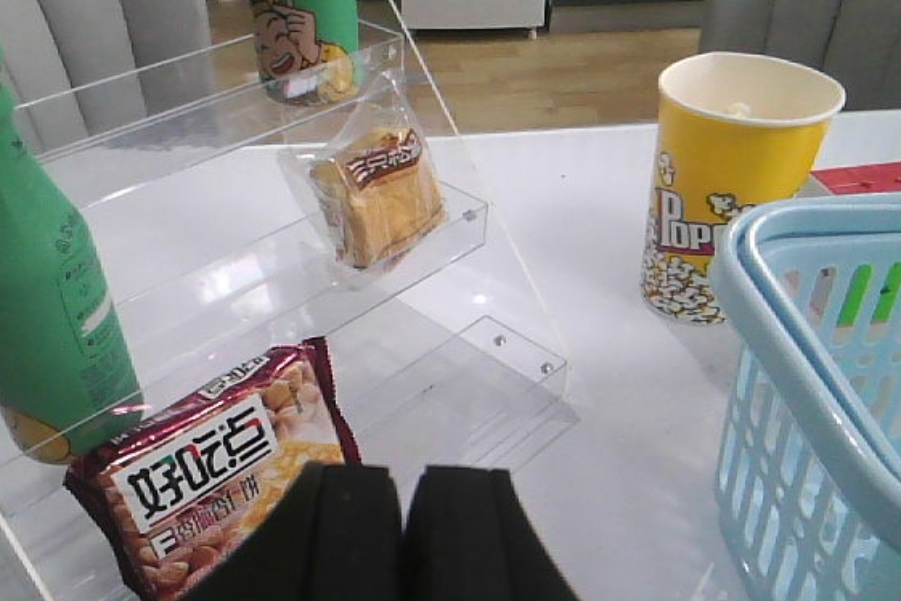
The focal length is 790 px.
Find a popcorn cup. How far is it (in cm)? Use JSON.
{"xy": [747, 145], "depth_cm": 51.3}
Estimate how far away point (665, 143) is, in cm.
55.8
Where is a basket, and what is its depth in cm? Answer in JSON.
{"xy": [815, 278], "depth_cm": 41.8}
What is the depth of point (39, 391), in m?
0.361
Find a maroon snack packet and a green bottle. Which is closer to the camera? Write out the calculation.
Maroon snack packet: at (179, 487), depth ≈ 37.6 cm
Green bottle: at (12, 251), depth ≈ 32.1 cm
Depths: 32.1 < 37.6
Answer: green bottle
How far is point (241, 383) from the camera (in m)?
0.399
